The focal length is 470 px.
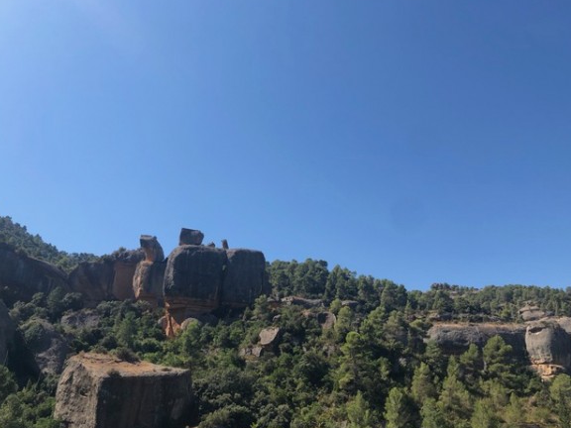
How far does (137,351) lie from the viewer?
5671 centimetres

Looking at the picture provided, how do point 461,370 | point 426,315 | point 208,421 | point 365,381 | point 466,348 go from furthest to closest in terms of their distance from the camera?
point 426,315, point 466,348, point 461,370, point 365,381, point 208,421

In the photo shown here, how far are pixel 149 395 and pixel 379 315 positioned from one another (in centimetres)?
3382

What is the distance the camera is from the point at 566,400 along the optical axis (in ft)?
153

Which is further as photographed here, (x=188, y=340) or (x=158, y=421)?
(x=188, y=340)

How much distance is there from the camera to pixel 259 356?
52299 millimetres

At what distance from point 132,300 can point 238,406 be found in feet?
153

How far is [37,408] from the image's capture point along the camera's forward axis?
39.2 meters

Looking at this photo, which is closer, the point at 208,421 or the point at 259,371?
the point at 208,421

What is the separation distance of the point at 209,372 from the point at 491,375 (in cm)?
3132

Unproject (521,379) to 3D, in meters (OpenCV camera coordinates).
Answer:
(26.65, 18.75, 52.58)

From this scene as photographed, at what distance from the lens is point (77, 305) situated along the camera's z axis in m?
75.3

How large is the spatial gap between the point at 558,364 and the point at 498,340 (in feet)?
35.4

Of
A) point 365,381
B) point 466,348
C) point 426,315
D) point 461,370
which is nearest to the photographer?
point 365,381

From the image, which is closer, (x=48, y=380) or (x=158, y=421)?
(x=158, y=421)

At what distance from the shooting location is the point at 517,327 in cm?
6771

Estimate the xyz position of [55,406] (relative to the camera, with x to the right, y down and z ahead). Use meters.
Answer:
(-19.24, 16.12, 39.28)

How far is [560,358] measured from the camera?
61184mm

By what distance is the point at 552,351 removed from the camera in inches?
2415

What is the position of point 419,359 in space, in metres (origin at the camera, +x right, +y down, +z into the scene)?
(14.86, 16.09, 51.68)

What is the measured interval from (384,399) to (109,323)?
43.0 meters

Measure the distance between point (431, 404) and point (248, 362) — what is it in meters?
19.2

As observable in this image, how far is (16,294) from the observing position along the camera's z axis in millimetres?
73415
